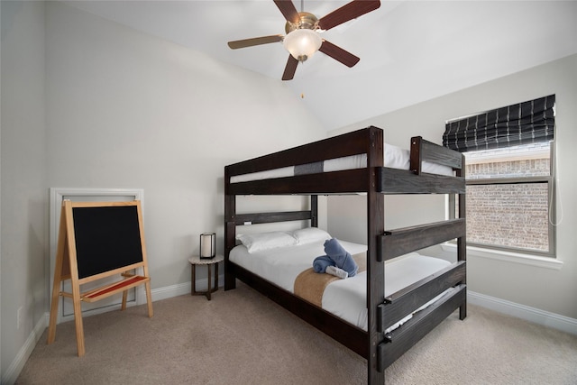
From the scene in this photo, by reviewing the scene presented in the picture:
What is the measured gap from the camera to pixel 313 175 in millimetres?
1703

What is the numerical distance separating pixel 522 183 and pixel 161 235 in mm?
3861

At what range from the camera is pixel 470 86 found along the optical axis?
8.55ft

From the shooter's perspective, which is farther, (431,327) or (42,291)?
(42,291)

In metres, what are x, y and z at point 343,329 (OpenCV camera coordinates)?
(0.35, 0.87, 1.49)

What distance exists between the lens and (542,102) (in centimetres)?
213

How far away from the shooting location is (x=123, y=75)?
2.50m

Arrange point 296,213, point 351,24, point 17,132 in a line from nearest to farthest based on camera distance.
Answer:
point 17,132 < point 351,24 < point 296,213

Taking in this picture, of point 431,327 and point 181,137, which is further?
point 181,137

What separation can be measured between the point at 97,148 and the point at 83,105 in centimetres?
42

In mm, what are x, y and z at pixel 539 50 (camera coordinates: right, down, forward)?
(2237, -1269, 2088)

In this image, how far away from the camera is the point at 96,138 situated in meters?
2.35

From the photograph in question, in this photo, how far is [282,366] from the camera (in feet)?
5.30

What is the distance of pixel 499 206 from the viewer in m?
2.53

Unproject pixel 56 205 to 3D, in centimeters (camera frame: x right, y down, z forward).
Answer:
(-213, 12, 215)

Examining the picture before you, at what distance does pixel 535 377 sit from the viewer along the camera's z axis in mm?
1524

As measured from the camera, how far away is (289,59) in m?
2.06

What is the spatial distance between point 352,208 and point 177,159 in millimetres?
2694

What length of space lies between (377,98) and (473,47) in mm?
1142

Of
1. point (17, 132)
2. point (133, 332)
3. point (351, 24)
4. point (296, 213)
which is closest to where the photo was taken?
point (17, 132)

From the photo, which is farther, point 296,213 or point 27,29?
point 296,213

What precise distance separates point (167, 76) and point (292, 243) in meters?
2.51

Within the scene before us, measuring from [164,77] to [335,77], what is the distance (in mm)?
2178
